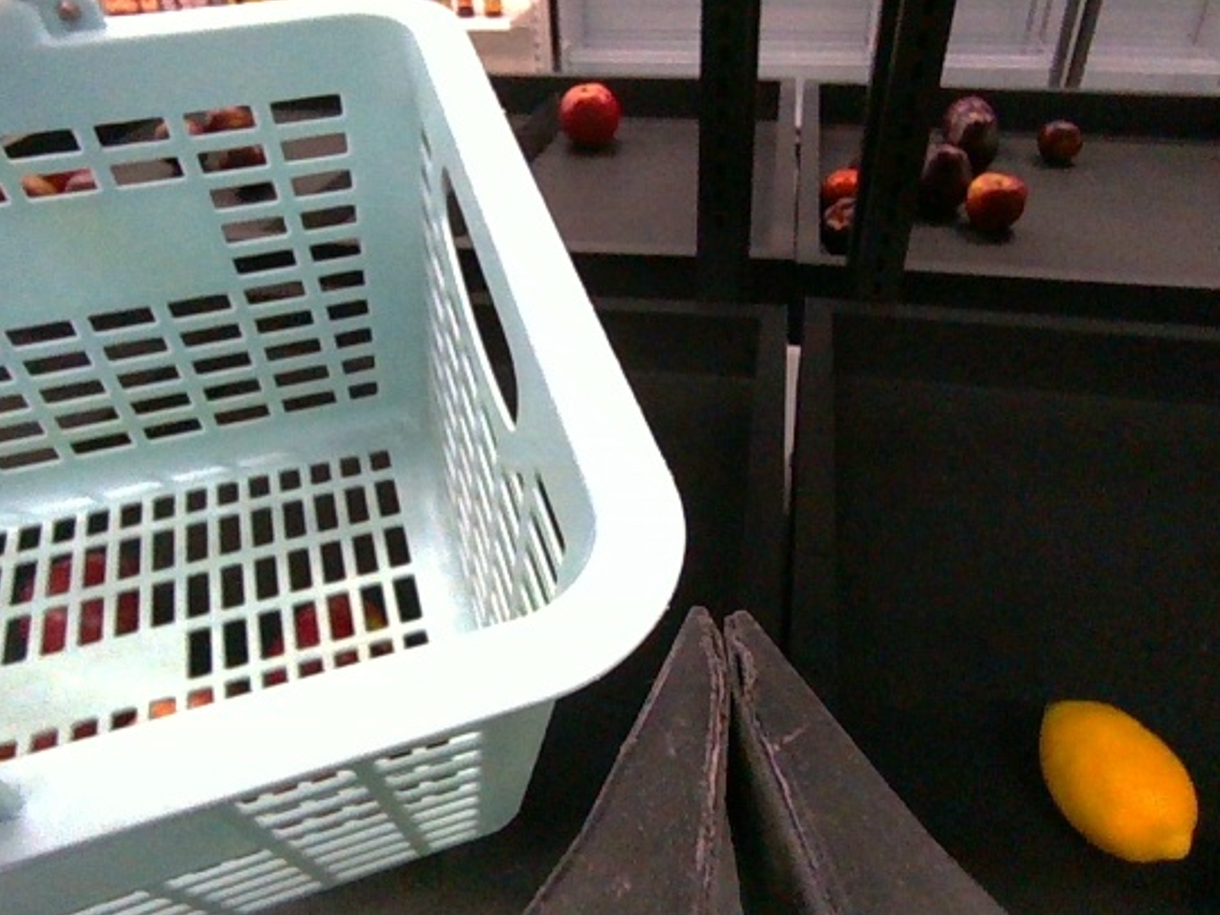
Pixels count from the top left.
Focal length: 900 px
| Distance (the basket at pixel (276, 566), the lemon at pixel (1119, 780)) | 0.426 m |
